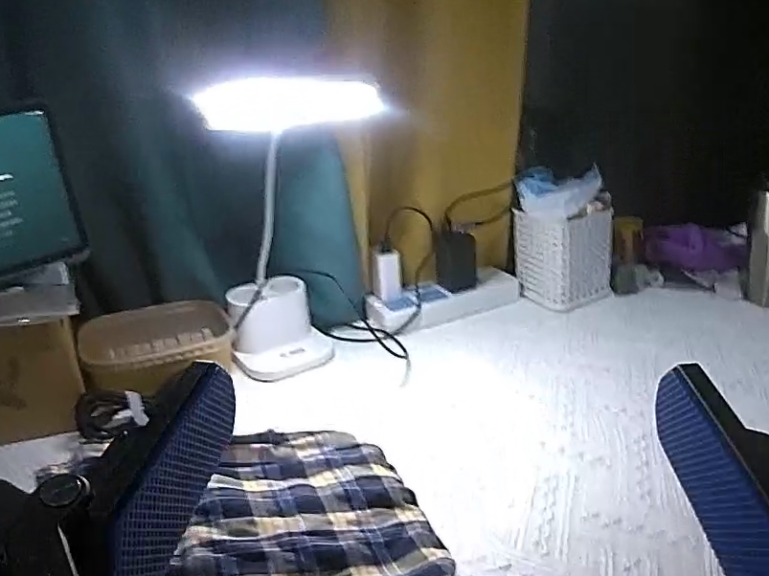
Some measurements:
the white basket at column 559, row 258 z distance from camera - 67.9 cm
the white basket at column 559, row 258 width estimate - 12.0 cm
